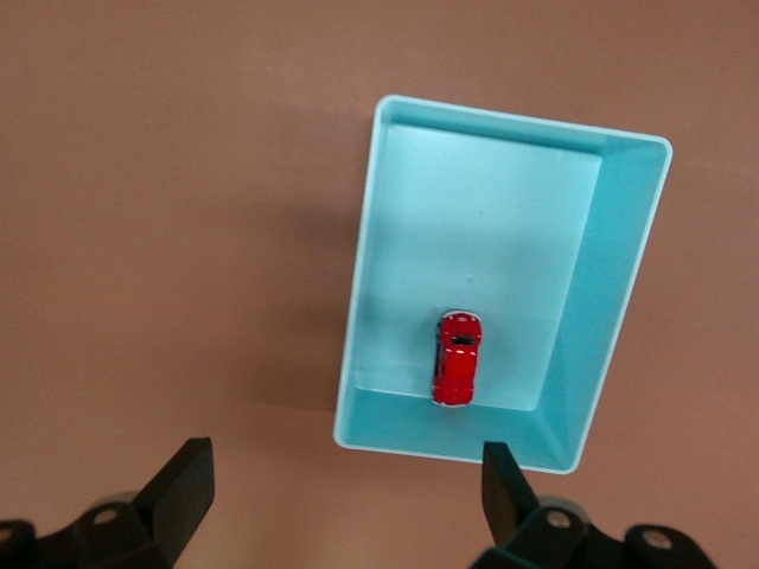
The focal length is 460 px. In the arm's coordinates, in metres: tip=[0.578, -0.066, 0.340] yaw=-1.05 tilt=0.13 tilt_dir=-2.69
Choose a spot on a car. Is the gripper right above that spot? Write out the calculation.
Car: pixel (459, 328)
Going straight down, the gripper lands at: (371, 266)
Error right in the picture: about 0.092 m
Error up in the picture: about -0.063 m
Picture right, in the arm's axes = (cos(yaw), sin(yaw)) = (cos(-1.05), sin(-1.05)) = (0.498, -0.867)
Picture up, in the arm's axes = (-sin(yaw), cos(yaw)) = (0.867, 0.498)
Move = error right * picture right + error up * picture up = 0.092 * (0.498, -0.867) + (-0.063) * (0.867, 0.498) = (-0.009, -0.111) m
Target = tip + move = (0.578, -0.066) + (-0.009, -0.111) = (0.569, -0.177) m
Distance to move = sqrt((-0.009)^2 + (-0.111)^2) = 0.111 m
Lined up (within 0.02 m)? 0.111 >= 0.02, so no
